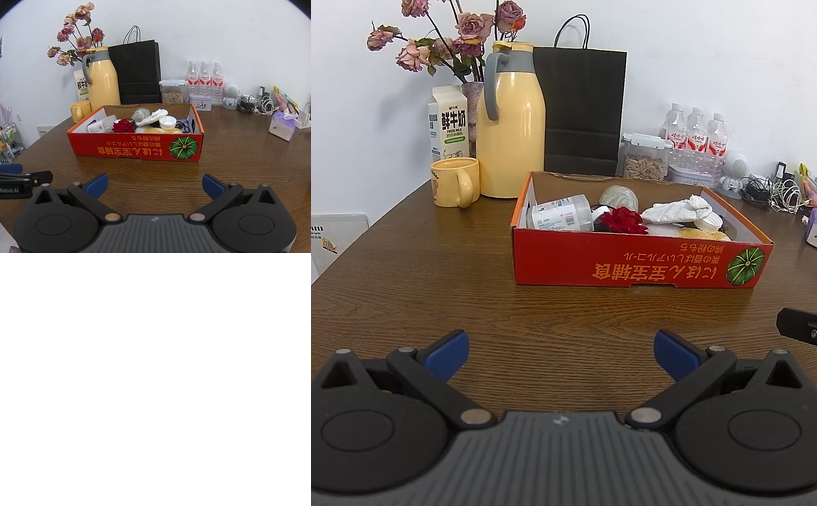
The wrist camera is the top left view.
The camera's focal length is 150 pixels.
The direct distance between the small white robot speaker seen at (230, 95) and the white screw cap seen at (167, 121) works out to 486 millimeters.
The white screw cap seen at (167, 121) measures 39 millimeters across.
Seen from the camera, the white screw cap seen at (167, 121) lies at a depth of 332 millimeters.
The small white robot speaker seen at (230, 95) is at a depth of 627 millimeters.
